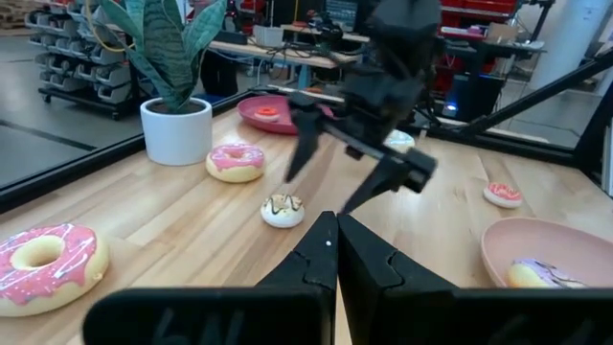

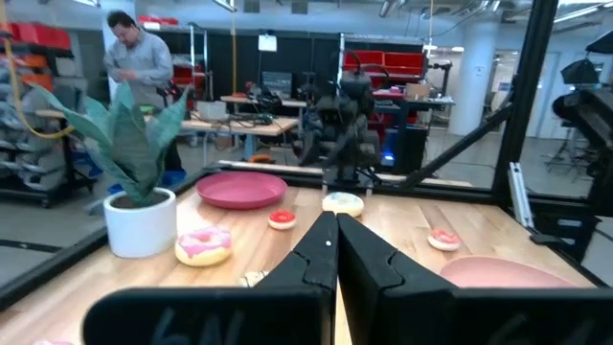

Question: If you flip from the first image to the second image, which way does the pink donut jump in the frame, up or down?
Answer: Down

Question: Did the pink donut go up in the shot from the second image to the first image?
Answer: Yes

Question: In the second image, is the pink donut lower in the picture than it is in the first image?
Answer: Yes

